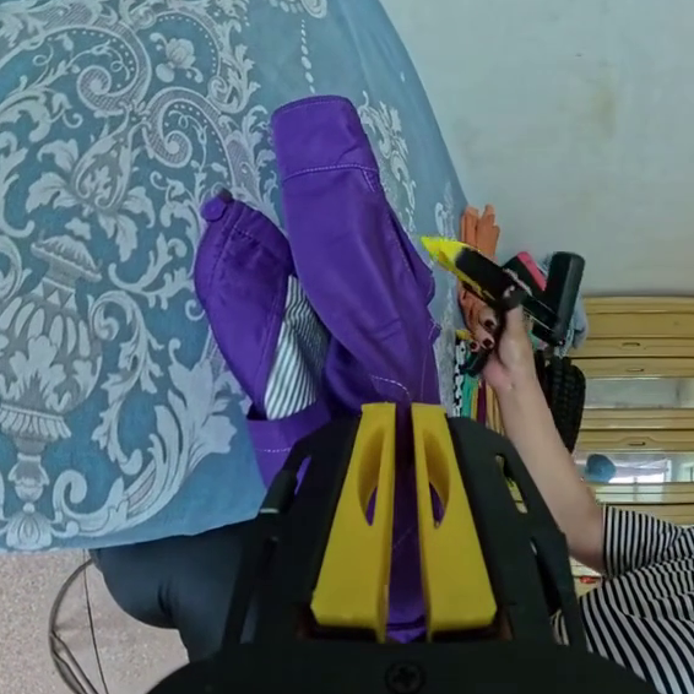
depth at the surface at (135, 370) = 20.8 cm
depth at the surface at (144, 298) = 22.1 cm
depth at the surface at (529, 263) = 149.4 cm
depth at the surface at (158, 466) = 20.6 cm
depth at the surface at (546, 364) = 118.5 cm
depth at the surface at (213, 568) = 25.9 cm
